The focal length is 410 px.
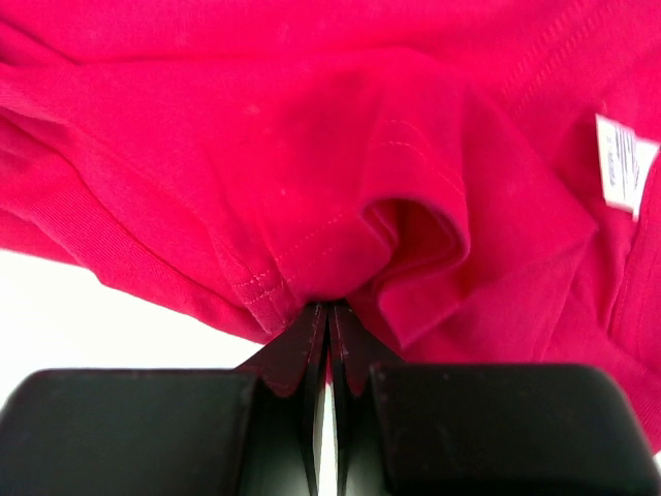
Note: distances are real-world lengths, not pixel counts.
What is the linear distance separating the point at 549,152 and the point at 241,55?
4.23 inches

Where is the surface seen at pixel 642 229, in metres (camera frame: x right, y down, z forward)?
(0.113, -0.006, 0.144)

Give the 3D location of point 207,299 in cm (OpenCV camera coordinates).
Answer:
(-4.1, 1.8, 13.8)

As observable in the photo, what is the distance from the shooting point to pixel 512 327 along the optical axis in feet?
0.461

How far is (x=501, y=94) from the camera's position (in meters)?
0.131

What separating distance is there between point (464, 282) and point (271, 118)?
83 mm

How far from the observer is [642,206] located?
0.143 m

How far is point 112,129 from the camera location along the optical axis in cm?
12.6

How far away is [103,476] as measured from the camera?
2.8 cm

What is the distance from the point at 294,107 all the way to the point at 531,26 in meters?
0.078

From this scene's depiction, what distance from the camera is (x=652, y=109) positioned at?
0.135 metres

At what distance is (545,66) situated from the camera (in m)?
0.128

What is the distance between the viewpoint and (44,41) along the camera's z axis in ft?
0.411

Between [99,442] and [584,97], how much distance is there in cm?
15.6

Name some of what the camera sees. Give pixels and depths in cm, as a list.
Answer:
- small white tag (624,164): 13.6 cm
